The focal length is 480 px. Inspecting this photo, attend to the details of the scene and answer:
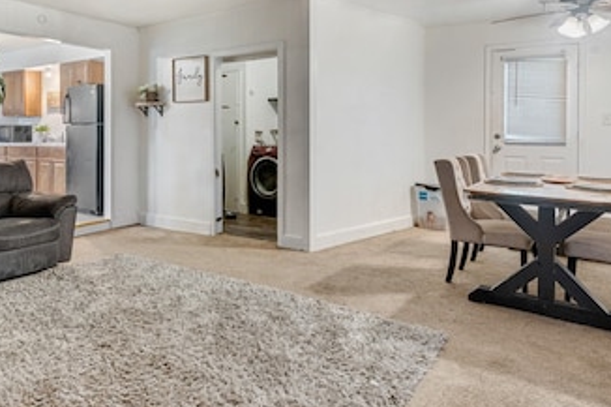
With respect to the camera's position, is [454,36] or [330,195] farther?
[454,36]

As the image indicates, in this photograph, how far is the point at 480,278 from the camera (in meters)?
4.20

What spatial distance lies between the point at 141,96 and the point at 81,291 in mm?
2974

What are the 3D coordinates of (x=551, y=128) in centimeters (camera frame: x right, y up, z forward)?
(275, 92, 591)

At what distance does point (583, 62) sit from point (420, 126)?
1844 millimetres

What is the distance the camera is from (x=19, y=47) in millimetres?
6749

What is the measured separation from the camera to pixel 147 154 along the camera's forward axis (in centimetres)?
585

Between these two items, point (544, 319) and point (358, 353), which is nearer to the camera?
point (358, 353)

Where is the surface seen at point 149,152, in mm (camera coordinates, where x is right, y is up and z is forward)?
(-2037, 656, 5836)

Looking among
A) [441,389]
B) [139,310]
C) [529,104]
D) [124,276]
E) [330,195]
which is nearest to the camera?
[441,389]

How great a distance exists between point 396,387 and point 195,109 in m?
3.93

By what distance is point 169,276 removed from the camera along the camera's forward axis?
12.5ft

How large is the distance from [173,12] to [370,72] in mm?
2339

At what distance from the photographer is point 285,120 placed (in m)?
4.77

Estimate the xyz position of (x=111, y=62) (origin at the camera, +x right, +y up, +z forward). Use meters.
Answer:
(-2.40, 1.72, 5.36)

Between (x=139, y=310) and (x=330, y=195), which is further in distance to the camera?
(x=330, y=195)

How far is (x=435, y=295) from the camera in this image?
3756 millimetres

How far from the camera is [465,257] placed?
437 centimetres

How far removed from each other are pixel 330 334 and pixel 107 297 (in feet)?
5.10

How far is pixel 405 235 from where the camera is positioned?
18.8 feet

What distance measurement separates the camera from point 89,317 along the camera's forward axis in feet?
9.61

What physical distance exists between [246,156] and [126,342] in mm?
4590

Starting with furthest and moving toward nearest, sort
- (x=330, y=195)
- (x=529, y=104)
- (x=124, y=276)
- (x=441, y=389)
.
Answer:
(x=529, y=104) → (x=330, y=195) → (x=124, y=276) → (x=441, y=389)
